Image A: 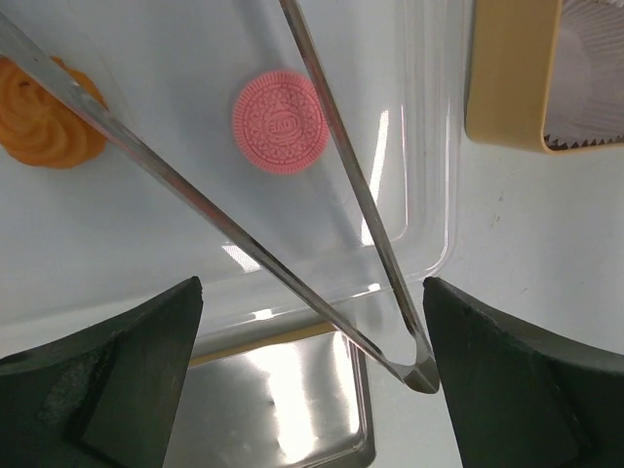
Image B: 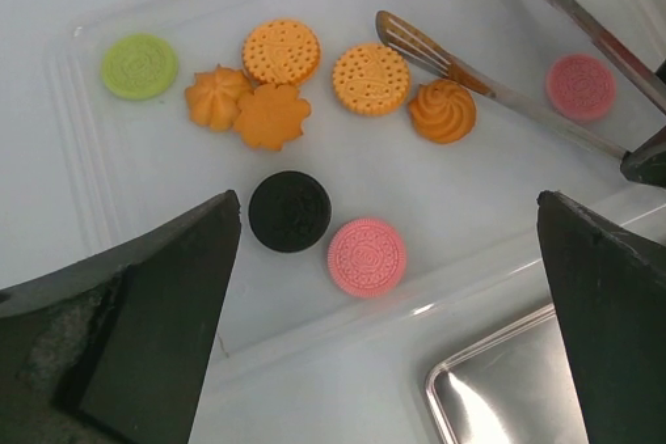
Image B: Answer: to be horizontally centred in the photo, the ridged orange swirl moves left.
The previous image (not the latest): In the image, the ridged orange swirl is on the left.
